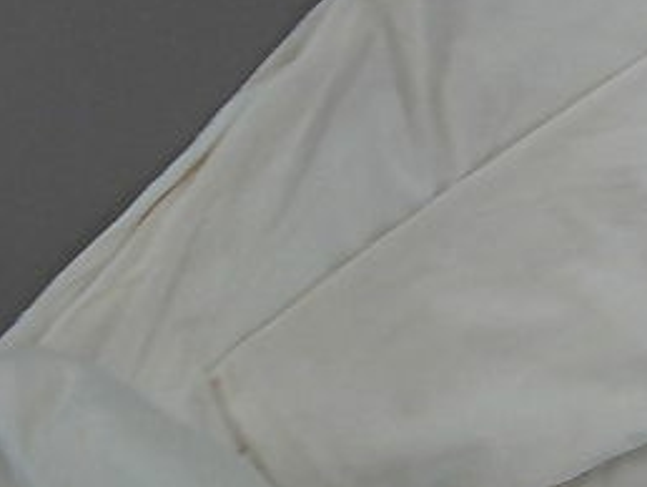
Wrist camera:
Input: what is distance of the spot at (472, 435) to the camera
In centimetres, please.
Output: Its depth is about 40.2 centimetres.
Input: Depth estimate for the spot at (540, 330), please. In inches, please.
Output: Roughly 15.9 inches.
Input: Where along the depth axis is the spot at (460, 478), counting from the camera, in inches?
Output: 15.8 inches.
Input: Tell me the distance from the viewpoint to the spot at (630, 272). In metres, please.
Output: 0.404 metres from the camera.
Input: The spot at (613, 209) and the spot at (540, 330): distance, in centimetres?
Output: Roughly 5.0 centimetres.
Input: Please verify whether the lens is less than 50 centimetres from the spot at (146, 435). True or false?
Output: true
